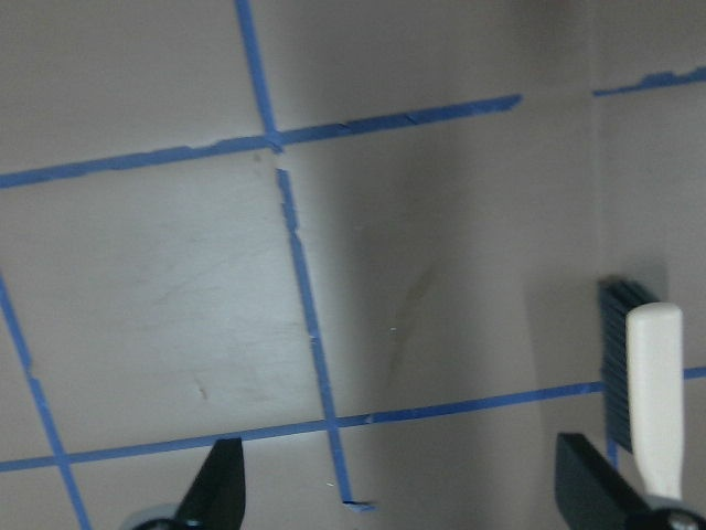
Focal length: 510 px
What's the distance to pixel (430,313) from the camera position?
The distance from the camera to pixel (430,313) is 0.432 meters.
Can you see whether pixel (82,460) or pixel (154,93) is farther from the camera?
Of pixel (82,460) and pixel (154,93), the more distant from the viewpoint is pixel (82,460).
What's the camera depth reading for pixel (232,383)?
The depth of pixel (232,383) is 0.451 meters.
